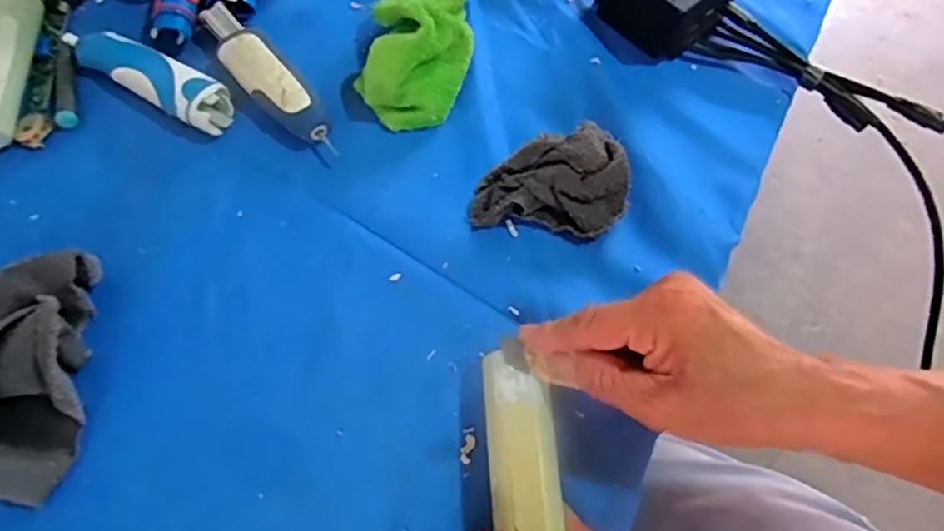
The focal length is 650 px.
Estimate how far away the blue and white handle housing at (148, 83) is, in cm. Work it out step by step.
Edge pixels: (63, 35), (233, 120)
Real size ≈ 13.1 cm
Size in the image = √((233 - 63)² + (120 - 35)²) = 190 px
Depth = focal length × real size / size in the image = 650 × 13.1 / 190 = 44.8 cm
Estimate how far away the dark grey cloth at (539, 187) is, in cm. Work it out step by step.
Edge pixels: (474, 191), (629, 191)
Real size ≈ 9.6 cm
Size in the image = 629 - 474 = 155 px
Depth = focal length × real size / size in the image = 650 × 9.6 / 155 = 40.3 cm
